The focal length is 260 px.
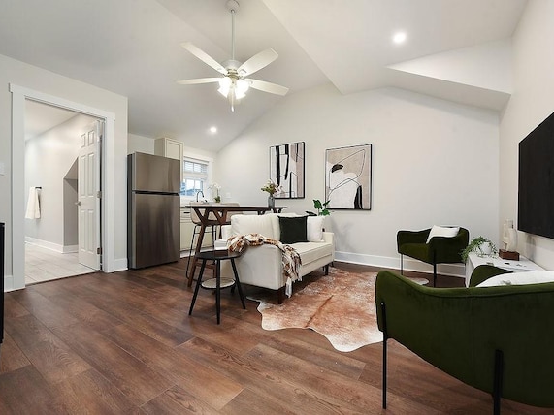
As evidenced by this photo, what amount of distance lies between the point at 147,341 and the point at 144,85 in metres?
3.61

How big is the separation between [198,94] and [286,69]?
1567 millimetres

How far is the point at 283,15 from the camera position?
2873 mm

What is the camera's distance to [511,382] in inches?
33.3

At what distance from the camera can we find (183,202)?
5.82 m

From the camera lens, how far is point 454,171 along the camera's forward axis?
3535 mm

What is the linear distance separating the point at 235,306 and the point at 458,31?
3.63 metres

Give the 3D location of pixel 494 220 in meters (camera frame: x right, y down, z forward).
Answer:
(2.85, 0.17, 3.28)

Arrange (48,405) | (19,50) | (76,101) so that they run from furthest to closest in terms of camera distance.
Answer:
(76,101) → (19,50) → (48,405)

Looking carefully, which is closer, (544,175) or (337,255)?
(544,175)

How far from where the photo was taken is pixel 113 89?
3.80 m

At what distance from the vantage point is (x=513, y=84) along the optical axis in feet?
8.47

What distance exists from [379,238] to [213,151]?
4.23 metres

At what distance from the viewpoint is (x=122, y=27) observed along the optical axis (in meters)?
3.09

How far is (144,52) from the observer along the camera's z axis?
3.48m

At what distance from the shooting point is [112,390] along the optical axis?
4.55ft

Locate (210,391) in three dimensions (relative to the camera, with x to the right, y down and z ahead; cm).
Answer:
(-35, 96, 137)

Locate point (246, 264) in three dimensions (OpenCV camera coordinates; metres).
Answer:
(-0.30, 0.57, 2.63)

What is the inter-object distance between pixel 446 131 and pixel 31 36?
5102mm

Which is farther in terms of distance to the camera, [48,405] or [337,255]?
[337,255]

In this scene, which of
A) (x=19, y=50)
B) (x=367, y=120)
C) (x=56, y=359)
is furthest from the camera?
(x=367, y=120)

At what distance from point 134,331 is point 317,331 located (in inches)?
55.4
